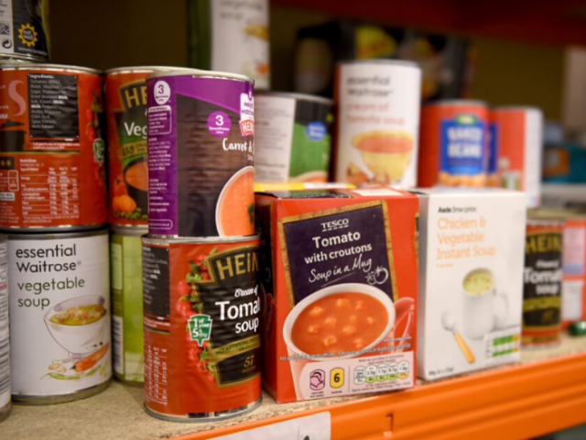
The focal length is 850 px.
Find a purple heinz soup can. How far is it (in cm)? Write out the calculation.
Location: (200, 153)
Edge pixels: (198, 71), (201, 236)
Apparent span = sqrt((201 - 198)^2 + (236 - 71)^2) = 165 px
Physical span: about 10.2 cm
Distance = focal length * physical span / apparent span = 850 * 10.2 / 165 = 52.5 cm
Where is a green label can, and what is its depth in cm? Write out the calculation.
Location: (126, 302)
Edge pixels: (124, 229), (128, 381)
Apparent span = sqrt((128 - 124)^2 + (381 - 229)^2) = 152 px
Physical span: about 10.5 cm
Distance = focal length * physical span / apparent span = 850 * 10.5 / 152 = 58.7 cm
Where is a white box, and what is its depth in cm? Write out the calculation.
Location: (487, 276)
Edge pixels: (460, 373), (476, 190)
Apparent span = sqrt((476 - 460)^2 + (373 - 190)^2) = 184 px
Physical span: about 13.5 cm
Distance = focal length * physical span / apparent span = 850 * 13.5 / 184 = 62.4 cm
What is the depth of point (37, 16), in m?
0.582
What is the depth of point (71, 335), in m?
0.565
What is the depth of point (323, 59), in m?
0.773
